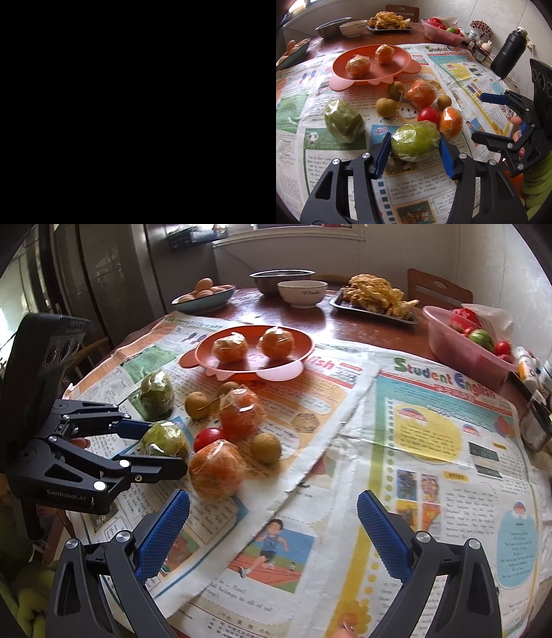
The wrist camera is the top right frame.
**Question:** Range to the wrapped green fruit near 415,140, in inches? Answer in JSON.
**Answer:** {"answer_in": 3.7}

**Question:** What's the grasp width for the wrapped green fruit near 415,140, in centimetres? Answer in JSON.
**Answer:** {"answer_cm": 5.0}

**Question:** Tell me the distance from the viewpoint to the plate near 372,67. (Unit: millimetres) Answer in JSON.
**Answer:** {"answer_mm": 192}

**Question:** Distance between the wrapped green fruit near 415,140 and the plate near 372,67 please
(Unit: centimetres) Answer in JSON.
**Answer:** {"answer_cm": 17.2}

